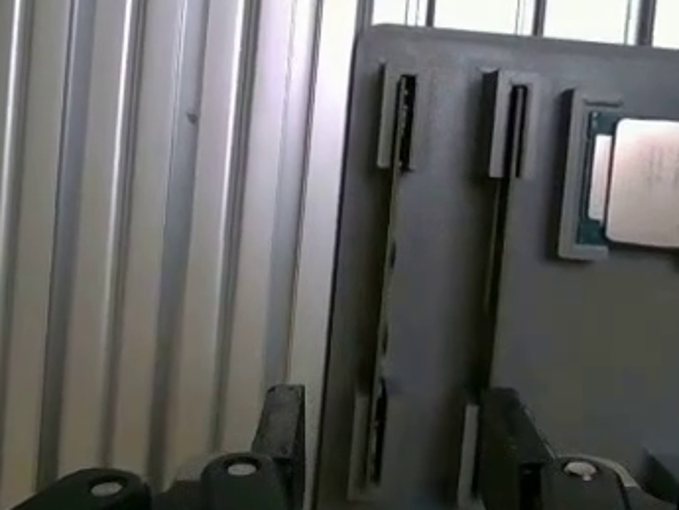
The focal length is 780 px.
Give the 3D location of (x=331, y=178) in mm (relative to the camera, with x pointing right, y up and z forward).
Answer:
(-3, 28, 277)

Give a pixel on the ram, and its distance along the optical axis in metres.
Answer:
(382, 294), 0.260 metres

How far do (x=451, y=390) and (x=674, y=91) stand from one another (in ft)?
0.430

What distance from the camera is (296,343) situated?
0.285 metres

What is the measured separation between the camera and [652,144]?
257mm

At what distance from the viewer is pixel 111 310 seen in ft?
0.930

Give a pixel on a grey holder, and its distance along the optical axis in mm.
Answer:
[626,355], 280 mm

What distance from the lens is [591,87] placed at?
0.266 meters

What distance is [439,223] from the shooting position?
273mm

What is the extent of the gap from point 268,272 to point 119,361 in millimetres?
64

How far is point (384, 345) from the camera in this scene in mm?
272

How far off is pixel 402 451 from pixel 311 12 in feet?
0.526

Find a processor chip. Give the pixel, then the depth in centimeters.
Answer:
(666, 186), 25.9 centimeters

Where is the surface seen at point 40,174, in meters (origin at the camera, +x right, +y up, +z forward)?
(-0.108, 0.029, 0.275)

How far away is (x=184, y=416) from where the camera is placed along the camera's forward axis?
0.945 ft

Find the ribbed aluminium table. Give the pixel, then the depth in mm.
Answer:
[136, 197], 278 mm

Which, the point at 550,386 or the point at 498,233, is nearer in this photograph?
the point at 498,233

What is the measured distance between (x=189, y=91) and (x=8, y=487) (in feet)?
0.523

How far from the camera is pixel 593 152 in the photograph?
258 millimetres
